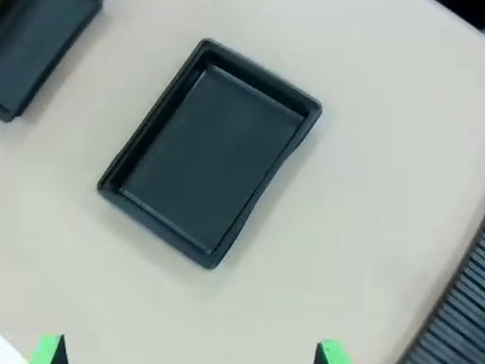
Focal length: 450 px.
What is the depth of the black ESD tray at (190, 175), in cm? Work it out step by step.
True size: about 18.6 cm
Opposite edges: (153, 231), (262, 69)
Size in pixels = sqrt((262 - 153)^2 + (231 - 69)^2) = 195 px
Depth = focal length * true size / size in pixels = 450 * 18.6 / 195 = 42.9 cm
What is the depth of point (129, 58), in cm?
47.1
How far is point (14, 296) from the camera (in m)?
0.470
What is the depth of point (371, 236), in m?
0.408
